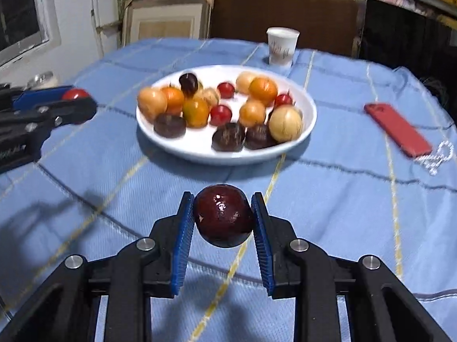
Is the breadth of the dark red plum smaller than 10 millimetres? No
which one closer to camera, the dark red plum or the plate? The dark red plum
